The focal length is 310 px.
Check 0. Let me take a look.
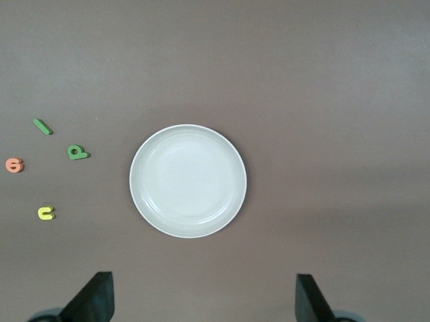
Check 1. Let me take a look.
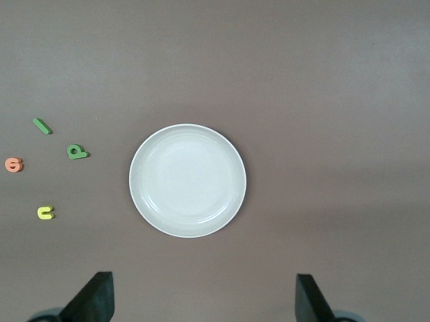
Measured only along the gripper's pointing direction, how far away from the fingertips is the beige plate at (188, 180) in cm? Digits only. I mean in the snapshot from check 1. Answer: 38.4
